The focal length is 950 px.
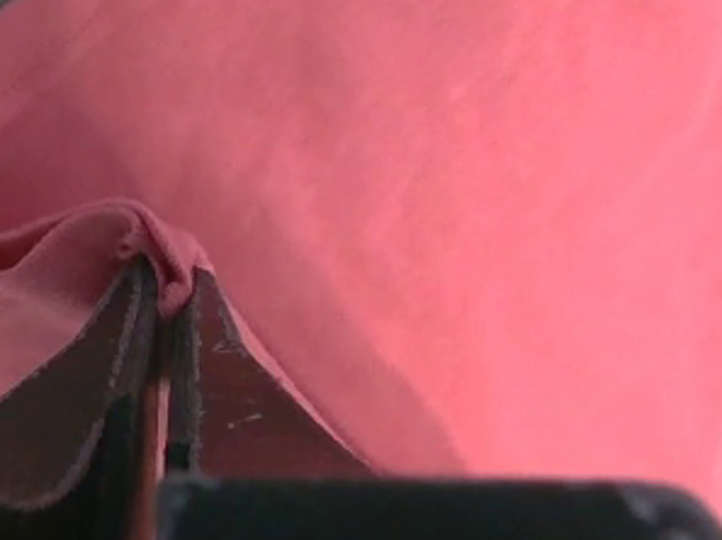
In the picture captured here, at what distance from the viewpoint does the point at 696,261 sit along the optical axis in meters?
0.30

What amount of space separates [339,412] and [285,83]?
0.318ft

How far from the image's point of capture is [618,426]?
1.076ft

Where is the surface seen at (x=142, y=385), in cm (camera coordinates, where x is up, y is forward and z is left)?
(-1.2, 9.8, 2.3)

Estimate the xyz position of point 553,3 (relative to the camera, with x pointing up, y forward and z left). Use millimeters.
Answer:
(63, 230, -45)

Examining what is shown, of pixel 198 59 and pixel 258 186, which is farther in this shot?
pixel 258 186

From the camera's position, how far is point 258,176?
212 millimetres

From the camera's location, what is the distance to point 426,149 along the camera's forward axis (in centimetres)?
23.3

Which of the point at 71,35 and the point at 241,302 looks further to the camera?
the point at 241,302

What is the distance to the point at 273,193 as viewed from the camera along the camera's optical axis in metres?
0.22

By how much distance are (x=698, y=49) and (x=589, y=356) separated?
0.313ft

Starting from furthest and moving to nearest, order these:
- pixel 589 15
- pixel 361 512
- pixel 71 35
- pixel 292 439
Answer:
pixel 589 15 → pixel 71 35 → pixel 292 439 → pixel 361 512

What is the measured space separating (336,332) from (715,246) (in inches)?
5.09

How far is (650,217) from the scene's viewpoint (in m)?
0.28

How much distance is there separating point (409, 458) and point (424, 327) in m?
0.04

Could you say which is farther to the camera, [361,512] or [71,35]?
[71,35]

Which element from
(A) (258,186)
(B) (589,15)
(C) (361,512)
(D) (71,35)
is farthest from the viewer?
(B) (589,15)

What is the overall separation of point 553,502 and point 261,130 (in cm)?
17.9

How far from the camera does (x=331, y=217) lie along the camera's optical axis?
0.23 m

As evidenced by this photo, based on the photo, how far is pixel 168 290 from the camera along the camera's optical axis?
0.13 metres

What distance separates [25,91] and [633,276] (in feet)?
0.62

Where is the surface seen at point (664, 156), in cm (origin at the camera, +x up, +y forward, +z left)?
(3.2, 27.5, -8.3)

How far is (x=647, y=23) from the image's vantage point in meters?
0.25
